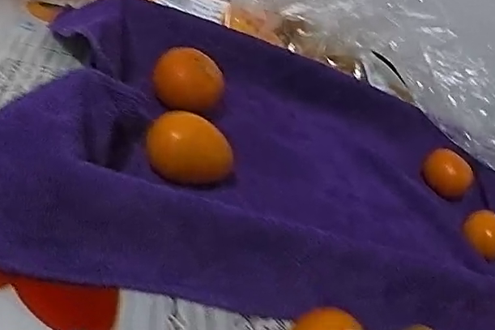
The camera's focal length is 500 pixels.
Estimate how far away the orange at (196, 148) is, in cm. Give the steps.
Physical size ≈ 4.0 cm
Opposite edges: (146, 148), (231, 148)
Apparent size = 231 − 146 = 85 px
Distance from the camera = focal length × physical size / apparent size = 500 × 4.0 / 85 = 23.5 cm
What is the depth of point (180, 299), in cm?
18.9
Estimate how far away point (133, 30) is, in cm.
31.1
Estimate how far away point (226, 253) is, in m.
0.182
